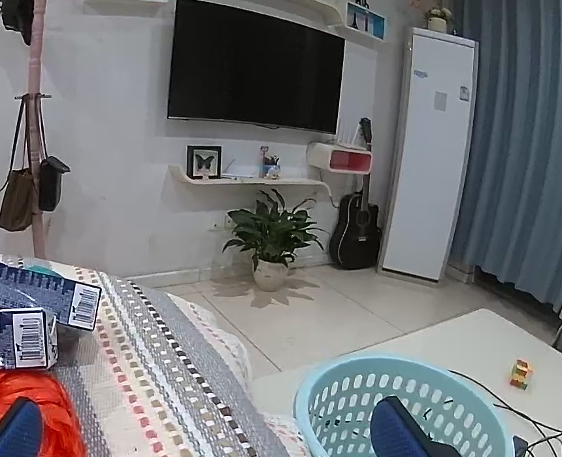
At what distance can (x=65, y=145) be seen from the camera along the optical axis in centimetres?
162.8

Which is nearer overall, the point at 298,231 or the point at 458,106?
the point at 298,231

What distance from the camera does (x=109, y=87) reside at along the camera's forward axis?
1.682 metres

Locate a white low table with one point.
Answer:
(559, 384)

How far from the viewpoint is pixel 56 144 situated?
160.4 cm

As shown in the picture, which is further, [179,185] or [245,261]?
[245,261]

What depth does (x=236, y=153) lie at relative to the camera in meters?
2.156

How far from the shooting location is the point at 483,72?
2.531 m

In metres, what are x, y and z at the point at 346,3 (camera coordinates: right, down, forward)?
(0.463, -1.436, 2.261)

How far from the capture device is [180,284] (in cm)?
214.4

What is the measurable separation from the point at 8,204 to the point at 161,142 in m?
0.830

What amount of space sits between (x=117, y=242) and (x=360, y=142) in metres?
1.691

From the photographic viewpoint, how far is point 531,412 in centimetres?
79.1

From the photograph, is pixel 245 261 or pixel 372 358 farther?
pixel 245 261

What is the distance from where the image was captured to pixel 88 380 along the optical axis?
26.5 centimetres

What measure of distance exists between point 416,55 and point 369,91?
427 millimetres

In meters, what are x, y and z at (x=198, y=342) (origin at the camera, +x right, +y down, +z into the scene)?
(-0.072, 0.101, 0.344)

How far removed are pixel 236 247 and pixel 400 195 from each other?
45.58 inches
